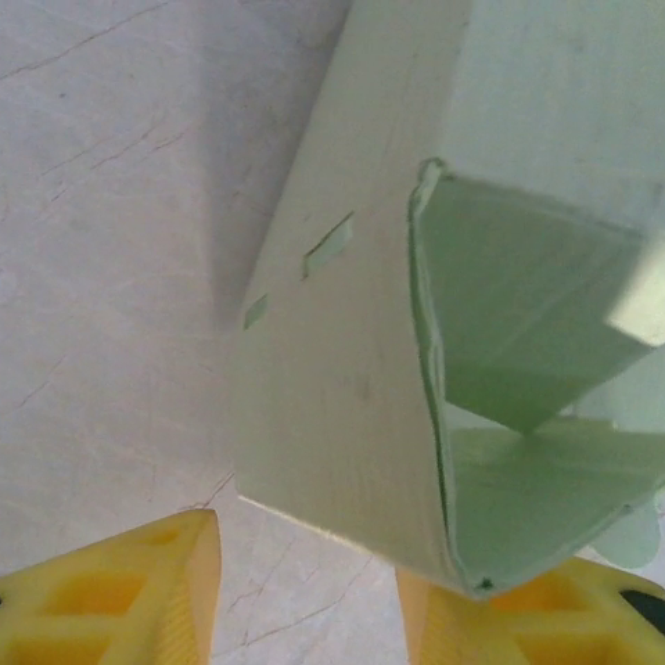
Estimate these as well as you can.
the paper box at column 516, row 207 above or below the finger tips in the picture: above
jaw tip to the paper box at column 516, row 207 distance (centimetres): 6
